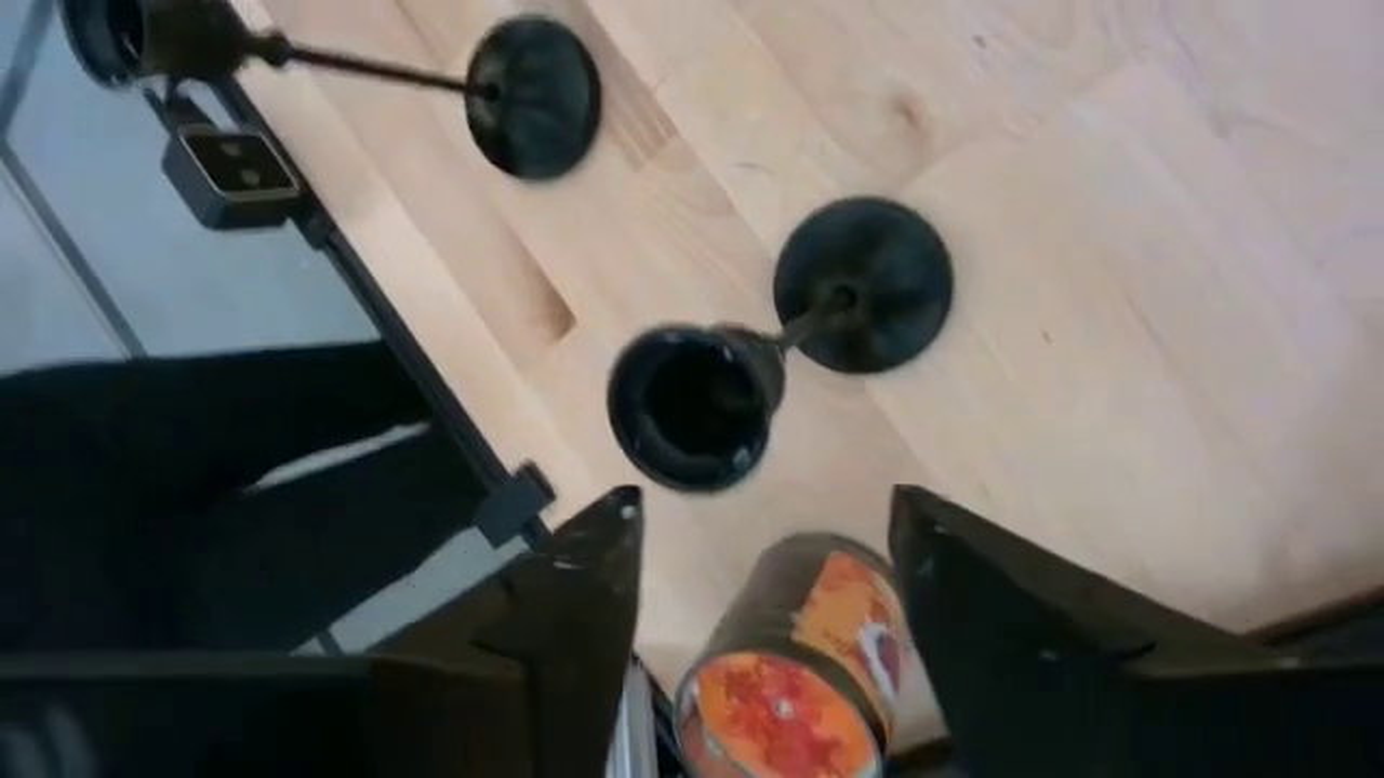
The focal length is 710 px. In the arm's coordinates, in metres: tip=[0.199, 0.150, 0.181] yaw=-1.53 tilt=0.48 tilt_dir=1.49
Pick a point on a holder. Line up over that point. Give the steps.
Holder: at (859, 286)
Spot straight below the gripper: (944, 317)
Offset right in the picture ≈ -0.032 m
Offset up in the picture ≈ 0.010 m
Picture right, in the arm's axes = (cos(yaw), sin(yaw)) = (cos(-1.53), sin(-1.53)) = (0.041, -0.999)
Picture up, in the arm's axes = (-sin(yaw), cos(yaw)) = (0.999, 0.041)
Move = offset right × picture right + offset up × picture up = -0.032 × (0.041, -0.999) + 0.010 × (0.999, 0.041) = (0.009, 0.032) m
New position = tip + move = (0.199, 0.150) + (0.009, 0.032) = (0.208, 0.182) m
Distance to move = √(0.009² + 0.032²) = 0.033 m
Lined up before moving (within 0.02 m)? 0.033 ≥ 0.02, so no
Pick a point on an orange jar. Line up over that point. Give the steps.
Orange jar: at (790, 690)
Spot straight below the gripper: (944, 317)
Offset right in the picture ≈ -0.027 m
Offset up in the picture ≈ -0.118 m
Picture right, in the arm's axes = (cos(yaw), sin(yaw)) = (cos(-1.53), sin(-1.53)) = (0.041, -0.999)
Picture up, in the arm's axes = (-sin(yaw), cos(yaw)) = (0.999, 0.041)
Move = offset right × picture right + offset up × picture up = -0.027 × (0.041, -0.999) + (-0.118) × (0.999, 0.041) = (-0.119, 0.022) m
New position = tip + move = (0.199, 0.150) + (-0.119, 0.022) = (0.080, 0.172) m
Distance to move = √((-0.119)² + 0.022²) = 0.121 m
Lined up before moving (within 0.02 m)? 0.121 ≥ 0.02, so no
